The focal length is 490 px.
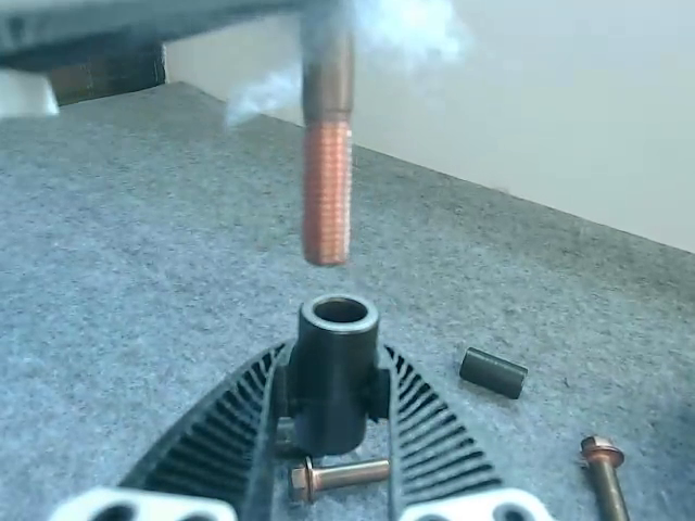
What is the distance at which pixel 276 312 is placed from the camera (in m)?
0.32

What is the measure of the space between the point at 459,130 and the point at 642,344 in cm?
26.8

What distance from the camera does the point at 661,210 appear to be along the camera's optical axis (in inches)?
16.38

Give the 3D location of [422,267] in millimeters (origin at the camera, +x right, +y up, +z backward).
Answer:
(48, -5, -373)

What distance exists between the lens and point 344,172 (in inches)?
3.76

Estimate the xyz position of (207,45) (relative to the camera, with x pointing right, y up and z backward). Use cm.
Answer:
(-20.2, 28.8, -65.4)

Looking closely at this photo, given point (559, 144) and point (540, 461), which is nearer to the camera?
point (540, 461)

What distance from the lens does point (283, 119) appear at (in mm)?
623

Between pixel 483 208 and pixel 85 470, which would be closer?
pixel 85 470

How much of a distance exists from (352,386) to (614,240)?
1.253 feet

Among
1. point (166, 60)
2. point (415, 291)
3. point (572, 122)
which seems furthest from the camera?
point (166, 60)

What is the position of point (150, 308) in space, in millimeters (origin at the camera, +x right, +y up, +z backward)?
(-135, -31, -317)

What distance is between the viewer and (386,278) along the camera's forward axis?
0.36m

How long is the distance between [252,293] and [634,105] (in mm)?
335

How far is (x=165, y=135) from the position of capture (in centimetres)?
56.1

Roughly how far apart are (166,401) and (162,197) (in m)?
0.24

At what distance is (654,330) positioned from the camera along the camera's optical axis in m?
0.33

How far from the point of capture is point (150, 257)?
1.191 ft

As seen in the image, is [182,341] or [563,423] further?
[182,341]

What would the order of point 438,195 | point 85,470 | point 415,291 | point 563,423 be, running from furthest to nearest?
point 438,195, point 415,291, point 563,423, point 85,470

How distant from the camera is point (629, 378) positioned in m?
0.29

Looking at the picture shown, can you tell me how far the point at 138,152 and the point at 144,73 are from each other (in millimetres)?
257

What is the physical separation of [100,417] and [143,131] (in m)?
0.41
